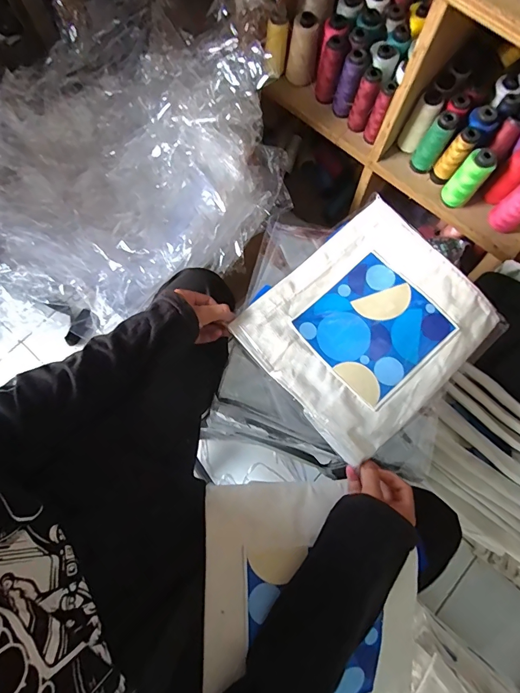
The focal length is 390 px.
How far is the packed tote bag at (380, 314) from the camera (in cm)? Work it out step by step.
Edges: (294, 399), (449, 260)
Real span ≈ 27.3 cm
Span in pixels = √((449 − 294)² + (399 − 260)²) = 208 px
Depth = focal length × real span ÷ span in pixels = 390 × 27.3 ÷ 208 = 51.2 cm
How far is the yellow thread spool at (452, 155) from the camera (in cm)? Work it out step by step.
Edges: (475, 129), (433, 181)
Real span ≈ 12.1 cm
Span in pixels = √((475 − 433)² + (181 − 129)²) = 67 px
Depth = focal length × real span ÷ span in pixels = 390 × 12.1 ÷ 67 = 70.4 cm
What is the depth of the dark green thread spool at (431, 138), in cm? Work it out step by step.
Edges: (453, 113), (414, 171)
Real span ≈ 12.9 cm
Span in pixels = √((453 − 414)² + (171 − 113)²) = 70 px
Depth = focal length × real span ÷ span in pixels = 390 × 12.9 ÷ 70 = 71.9 cm
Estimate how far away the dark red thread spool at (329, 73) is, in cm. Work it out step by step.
Edges: (340, 35), (319, 102)
Real span ≈ 13.6 cm
Span in pixels = √((340 − 319)² + (102 − 35)²) = 70 px
Depth = focal length × real span ÷ span in pixels = 390 × 13.6 ÷ 70 = 75.8 cm
